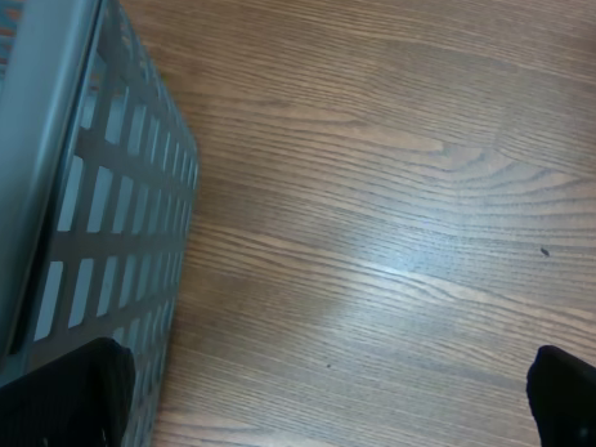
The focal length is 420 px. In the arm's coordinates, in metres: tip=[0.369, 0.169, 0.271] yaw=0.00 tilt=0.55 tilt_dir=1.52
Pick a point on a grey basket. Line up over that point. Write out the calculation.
Grey basket: pixel (55, 148)
Spot straight below the gripper: (316, 285)
Gap right in the picture ≈ -0.070 m
Gap up in the picture ≈ 0.052 m
Picture right, in the arm's axes = (cos(yaw), sin(yaw)) = (cos(0.00), sin(0.00)) = (1.000, 0.000)
Picture up, in the arm's axes = (-sin(yaw), cos(yaw)) = (0.000, 1.000)
Move = gap right × picture right + gap up × picture up = -0.070 × (1.000, 0.000) + 0.052 × (0.000, 1.000) = (-0.070, 0.052) m
Target = tip + move = (0.369, 0.169) + (-0.070, 0.052) = (0.299, 0.221) m
Length of the move = √((-0.070)² + 0.052²) = 0.087 m
Lined up before moving (within 0.02 m)? 0.087 ≥ 0.02, so no
